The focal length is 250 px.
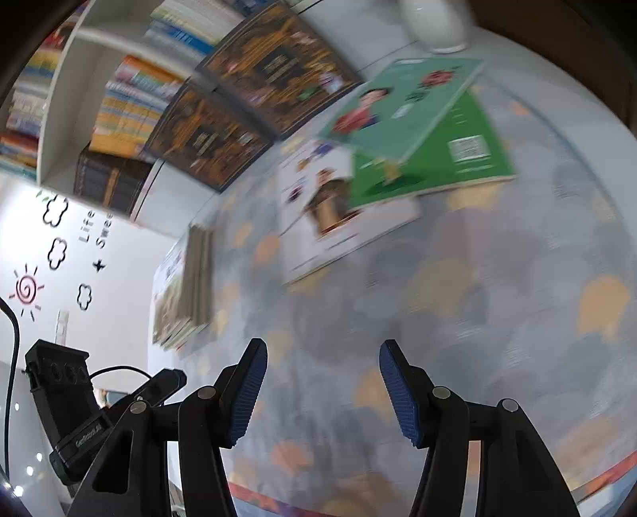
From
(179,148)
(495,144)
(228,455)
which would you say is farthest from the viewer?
(179,148)

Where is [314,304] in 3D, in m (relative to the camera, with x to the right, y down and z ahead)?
(-0.007, 0.023, 0.255)

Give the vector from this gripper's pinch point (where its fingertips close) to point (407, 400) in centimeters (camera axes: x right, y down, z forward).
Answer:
(2.9, 0.5, -5.3)

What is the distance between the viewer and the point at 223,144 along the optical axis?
41.9 centimetres

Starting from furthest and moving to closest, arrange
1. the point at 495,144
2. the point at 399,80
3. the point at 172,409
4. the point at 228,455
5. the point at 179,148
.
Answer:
the point at 179,148 > the point at 228,455 > the point at 399,80 > the point at 495,144 > the point at 172,409

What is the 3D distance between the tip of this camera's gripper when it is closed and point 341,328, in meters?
0.100

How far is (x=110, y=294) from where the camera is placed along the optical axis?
1244mm

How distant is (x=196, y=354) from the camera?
404mm

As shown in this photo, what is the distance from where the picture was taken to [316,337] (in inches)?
9.60

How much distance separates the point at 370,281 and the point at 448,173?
0.125m

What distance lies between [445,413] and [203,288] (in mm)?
435

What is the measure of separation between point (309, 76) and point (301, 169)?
0.184m

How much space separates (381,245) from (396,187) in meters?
0.060

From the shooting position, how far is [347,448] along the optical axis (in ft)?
0.618

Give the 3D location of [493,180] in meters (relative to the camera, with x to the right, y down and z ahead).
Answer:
(0.148, -0.088, 0.160)

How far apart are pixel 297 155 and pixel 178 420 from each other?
381 mm

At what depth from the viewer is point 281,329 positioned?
277 mm

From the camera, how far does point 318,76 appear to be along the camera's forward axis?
1.004 feet

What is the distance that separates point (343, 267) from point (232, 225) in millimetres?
284

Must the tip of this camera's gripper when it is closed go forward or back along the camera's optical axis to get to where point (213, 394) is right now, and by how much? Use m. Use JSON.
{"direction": "back", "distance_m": 0.056}

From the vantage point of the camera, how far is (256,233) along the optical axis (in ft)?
1.189

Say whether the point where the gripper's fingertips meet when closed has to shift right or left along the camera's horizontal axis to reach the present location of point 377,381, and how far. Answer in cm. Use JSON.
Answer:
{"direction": "right", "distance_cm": 4.6}

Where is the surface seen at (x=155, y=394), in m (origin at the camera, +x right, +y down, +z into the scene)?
(-0.130, 0.088, 0.146)

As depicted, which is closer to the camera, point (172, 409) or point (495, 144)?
point (172, 409)

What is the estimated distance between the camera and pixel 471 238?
0.555 ft

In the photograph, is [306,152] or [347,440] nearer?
[347,440]

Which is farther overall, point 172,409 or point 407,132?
point 407,132
